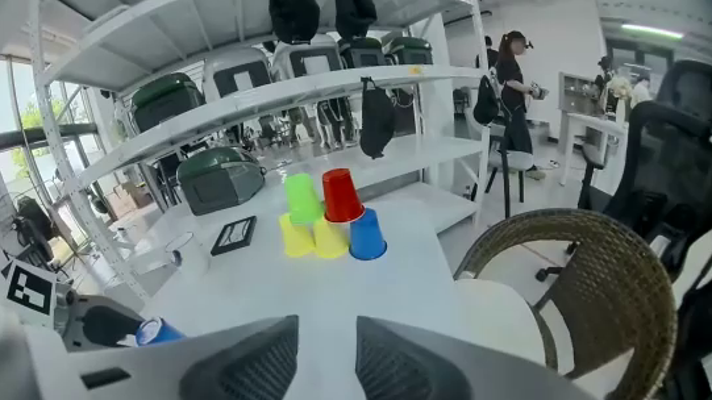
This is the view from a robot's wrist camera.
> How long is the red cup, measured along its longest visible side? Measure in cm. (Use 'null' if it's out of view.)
8.8 centimeters
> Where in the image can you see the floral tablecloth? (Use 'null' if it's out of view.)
null
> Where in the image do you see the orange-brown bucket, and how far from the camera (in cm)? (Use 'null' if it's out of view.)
null
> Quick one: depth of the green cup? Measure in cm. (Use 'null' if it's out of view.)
34.5 centimeters
